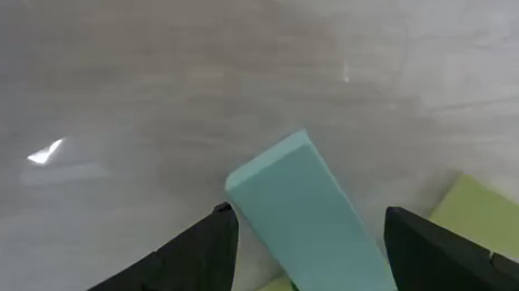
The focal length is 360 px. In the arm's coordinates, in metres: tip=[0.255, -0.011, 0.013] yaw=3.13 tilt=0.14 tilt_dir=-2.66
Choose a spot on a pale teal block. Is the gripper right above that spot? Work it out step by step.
Pale teal block: pixel (311, 228)
Spot straight below the gripper: (313, 220)
Gap right in the picture ≈ -0.001 m
Gap up in the picture ≈ -0.002 m
Picture right, in the arm's axes = (cos(yaw), sin(yaw)) = (cos(3.13), sin(3.13)) = (-1.000, 0.012)
Picture up, in the arm's axes = (-sin(yaw), cos(yaw)) = (-0.012, -1.000)
Move = gap right × picture right + gap up × picture up = -0.001 × (-1.000, 0.012) + (-0.002) × (-0.012, -1.000) = (0.001, 0.002) m
New position = tip + move = (0.255, -0.011) + (0.001, 0.002) = (0.256, -0.009) m
Distance to move = √(0.001² + 0.002²) = 0.002 m
Lined up (within 0.02 m)? 0.002 < 0.02, so yes
